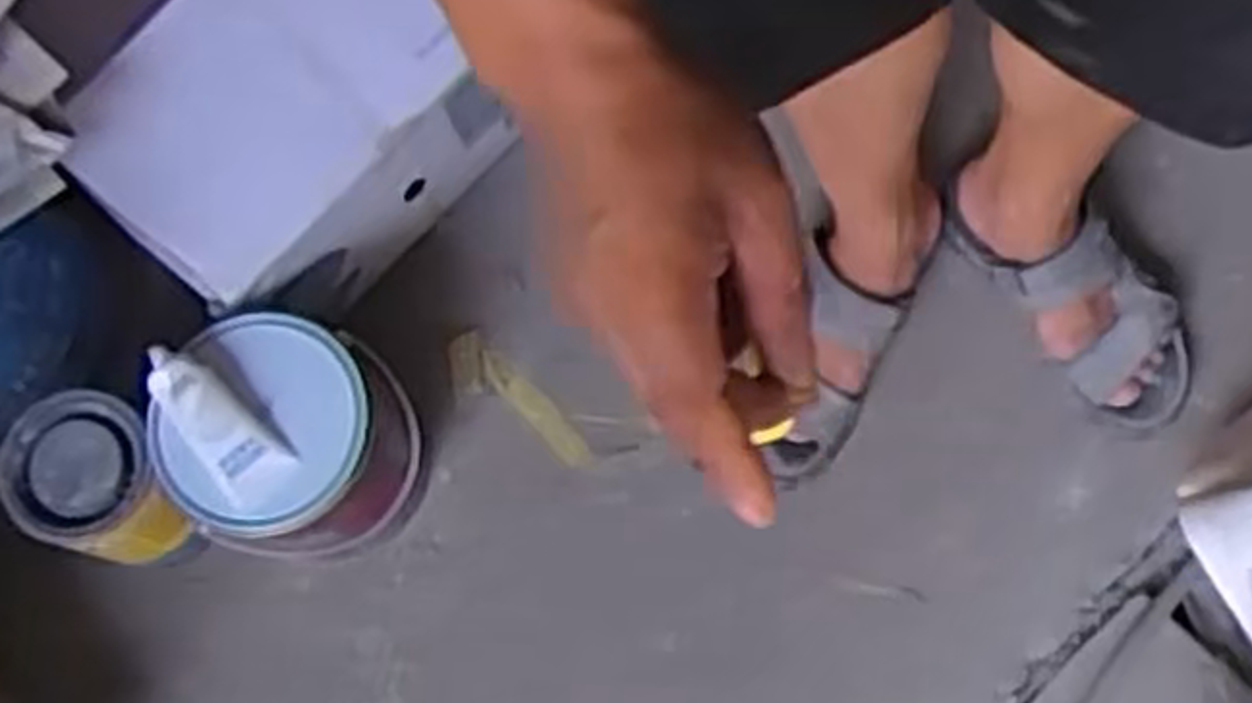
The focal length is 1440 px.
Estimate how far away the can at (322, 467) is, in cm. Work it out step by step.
Opposite edges: (147, 436), (425, 438)
Real span ≈ 20.4 cm
Span in the image = √((425 - 147)² + (438 - 436)²) = 278 px
Depth = focal length · real span / span in the image = 1440 · 20.4 / 278 = 105.7 cm
